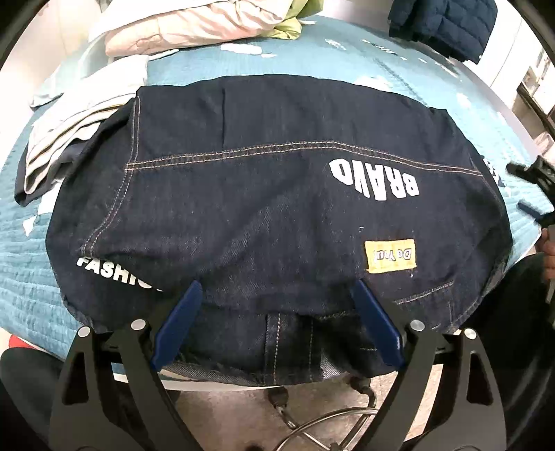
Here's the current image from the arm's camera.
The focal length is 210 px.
> how far is the point at [174, 244] from the point at [363, 263] in real life
roughly 12.3 centimeters
> Of the point at [144, 331] and the point at [363, 263], which sits deeper in the scene?
The point at [363, 263].
> I need to know if the point at [366, 188] is closer than 9 centimeters to the camera. Answer yes or no.
no
> distance from camera to the point at [129, 301]?
Approximately 11.4 centimeters.
> Please tell me the depth of the point at [174, 244] as seen from the camera.
Roughly 12.6 centimeters from the viewpoint.
> Let me check the distance from the point at [366, 188] to the point at [433, 282].
Somewhere around 9.5 centimeters.
> how about the point at [277, 244], is it farther than 8 centimeters from the camera
Answer yes or no.
yes
> I want to know how far the point at [433, 282] is from the camera.
13.2 centimeters or so.
